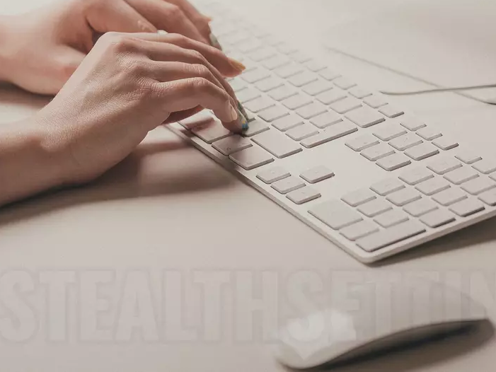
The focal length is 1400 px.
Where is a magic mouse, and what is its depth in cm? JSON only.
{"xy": [373, 321], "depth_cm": 76.5}
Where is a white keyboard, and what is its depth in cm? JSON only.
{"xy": [346, 152], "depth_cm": 92.1}
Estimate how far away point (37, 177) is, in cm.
88.8
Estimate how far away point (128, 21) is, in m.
1.050
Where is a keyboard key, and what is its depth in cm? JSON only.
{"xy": [390, 235], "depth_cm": 84.0}
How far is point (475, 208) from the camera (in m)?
0.856
